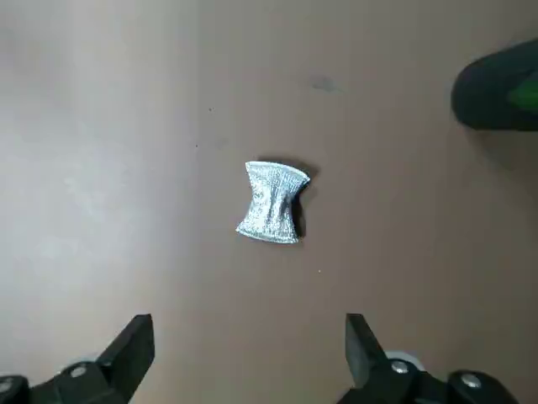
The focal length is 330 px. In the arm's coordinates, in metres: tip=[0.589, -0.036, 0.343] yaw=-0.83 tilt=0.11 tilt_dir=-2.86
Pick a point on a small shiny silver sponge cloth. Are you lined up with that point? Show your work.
Small shiny silver sponge cloth: pixel (275, 183)
Where the gripper would land: (275, 193)
Gap right in the image ≈ -0.001 m
Gap up in the image ≈ 0.016 m
Image right, in the arm's axes = (cos(yaw), sin(yaw)) = (cos(-0.83), sin(-0.83)) = (0.675, -0.738)
Image up, in the arm's axes = (-sin(yaw), cos(yaw)) = (0.738, 0.675)
Move = gap right × image right + gap up × image up = -0.001 × (0.675, -0.738) + 0.016 × (0.738, 0.675) = (0.011, 0.012) m
New position = tip + move = (0.589, -0.036) + (0.011, 0.012) = (0.600, -0.024) m
Distance to move = √(0.011² + 0.012²) = 0.016 m
Lined up (within 0.02 m)? 0.016 < 0.02, so yes
